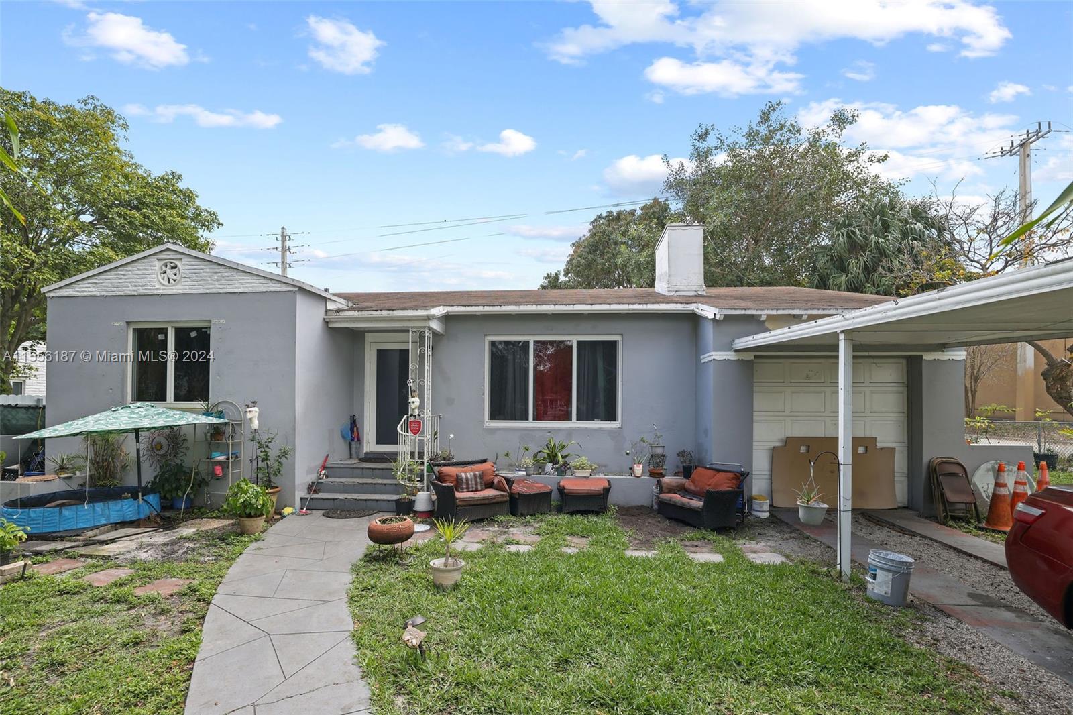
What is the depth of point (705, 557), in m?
6.684
